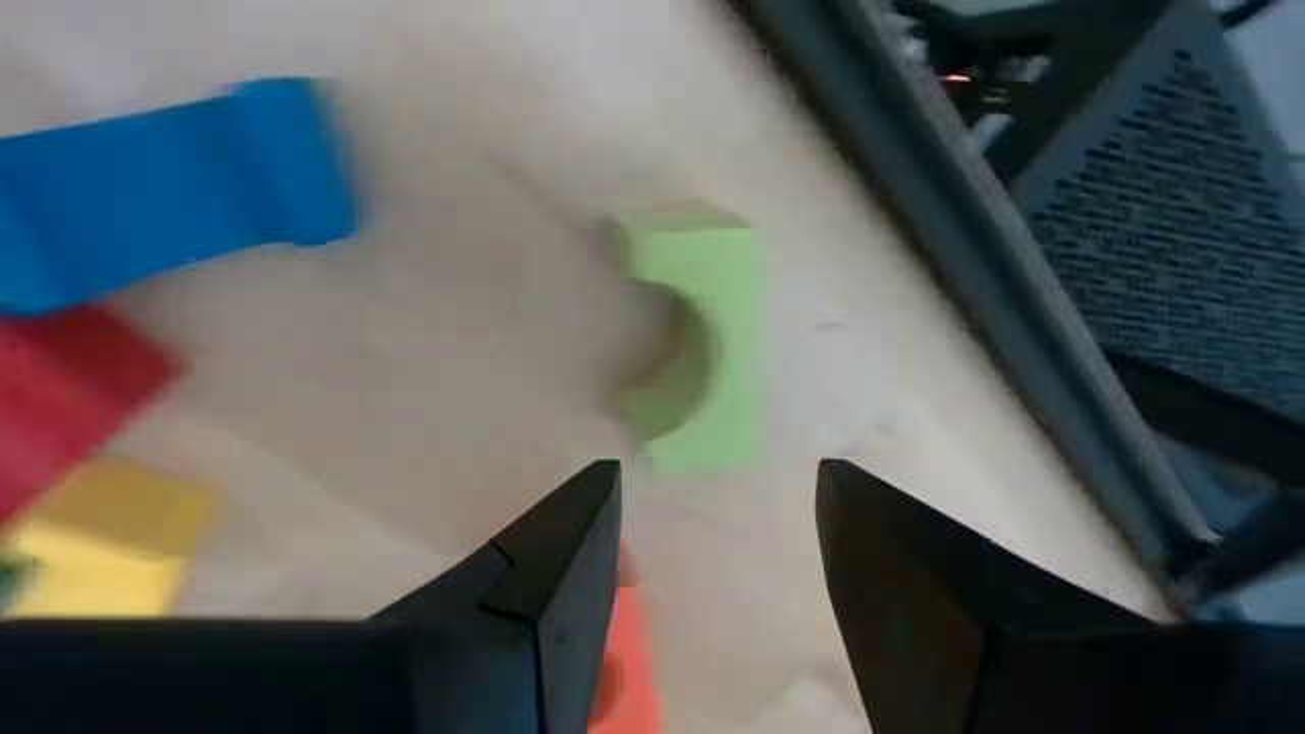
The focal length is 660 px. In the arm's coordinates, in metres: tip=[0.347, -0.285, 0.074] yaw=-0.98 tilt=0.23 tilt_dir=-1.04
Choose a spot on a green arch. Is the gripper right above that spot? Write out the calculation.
Green arch: at (692, 347)
Where the gripper would land: (629, 336)
Gap right in the image: about 0.015 m
Gap up in the image: about -0.001 m
Image right, in the arm's axes = (cos(yaw), sin(yaw)) = (cos(-0.98), sin(-0.98)) = (0.557, -0.830)
Image up, in the arm's axes = (-sin(yaw), cos(yaw)) = (0.830, 0.557)
Move = gap right * image right + gap up * image up = 0.015 * (0.557, -0.830) + (-0.001) * (0.830, 0.557) = (0.008, -0.013) m
Goal = tip + move = (0.347, -0.285) + (0.008, -0.013) = (0.355, -0.298) m
Distance to move = sqrt(0.008^2 + (-0.013)^2) = 0.015 m
Lined up (within 0.02 m)? 0.015 < 0.02, so yes
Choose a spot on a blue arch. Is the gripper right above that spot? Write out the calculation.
Blue arch: at (172, 186)
Where the gripper would land: (629, 336)
Gap right in the image: about -0.094 m
Gap up in the image: about 0.044 m
Image right, in the arm's axes = (cos(yaw), sin(yaw)) = (cos(-0.98), sin(-0.98)) = (0.557, -0.830)
Image up, in the arm's axes = (-sin(yaw), cos(yaw)) = (0.830, 0.557)
Move = gap right * image right + gap up * image up = -0.094 * (0.557, -0.830) + 0.044 * (0.830, 0.557) = (-0.016, 0.103) m
Goal = tip + move = (0.347, -0.285) + (-0.016, 0.103) = (0.331, -0.182) m
Distance to move = sqrt((-0.016)^2 + 0.103^2) = 0.104 m
Lined up (within 0.02 m)? 0.104 >= 0.02, so no
